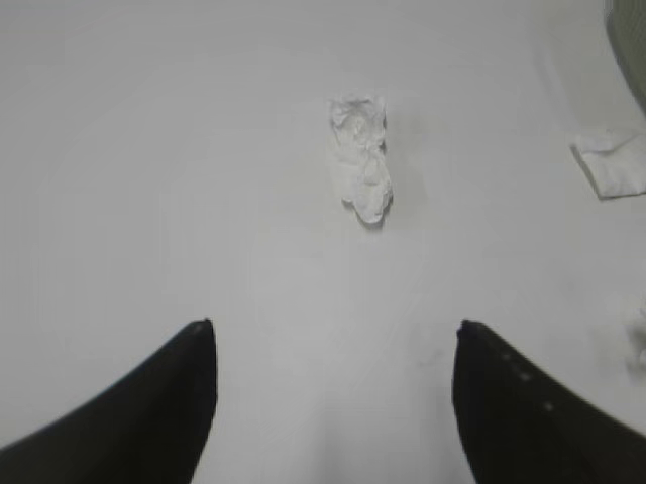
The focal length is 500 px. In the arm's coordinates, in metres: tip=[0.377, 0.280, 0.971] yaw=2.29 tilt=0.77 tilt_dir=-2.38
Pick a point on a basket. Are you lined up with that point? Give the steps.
Basket: pixel (631, 45)
Where the gripper would land if it went straight down: (341, 403)
Offset right in the picture ≈ 0.215 m
Offset up in the picture ≈ 0.248 m
Picture right, in the arm's axes = (cos(yaw), sin(yaw)) = (cos(2.29), sin(2.29)) = (-0.659, 0.752)
Picture up, in the arm's axes = (-sin(yaw), cos(yaw)) = (-0.752, -0.659)
Move = offset right · picture right + offset up · picture up = 0.215 · (-0.659, 0.752) + 0.248 · (-0.752, -0.659) = (-0.328, -0.002) m
Goal = tip + move = (0.377, 0.280) + (-0.328, -0.002) = (0.049, 0.278) m
Length of the move = √((-0.328)² + (-0.002)²) = 0.328 m
Lined up (within 0.02 m)? 0.328 ≥ 0.02, so no
